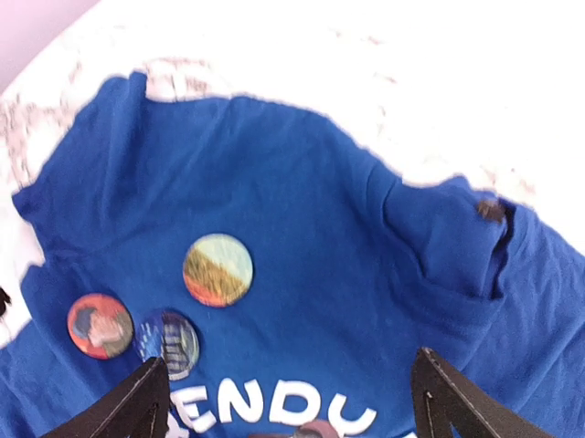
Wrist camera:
The spot at pixel x=499, y=338 has a depth from the camera of 163 millimetres.
Measured from the camera, the spot at pixel x=462, y=324 is 165 millimetres away.
From the spot at pixel x=300, y=114 to the spot at pixel x=499, y=338 it is 209 millimetres.
The range offset of the spot at pixel x=336, y=89 beyond the spot at pixel x=145, y=276 is 55 millimetres.
Comparing the spot at pixel x=555, y=192 and the spot at pixel x=171, y=71, the more distant object is the spot at pixel x=171, y=71.
The spot at pixel x=145, y=276 and the spot at pixel x=555, y=192 sit about 335 millimetres from each other.
The spot at pixel x=300, y=114 has a depth from the camera of 219 millimetres.
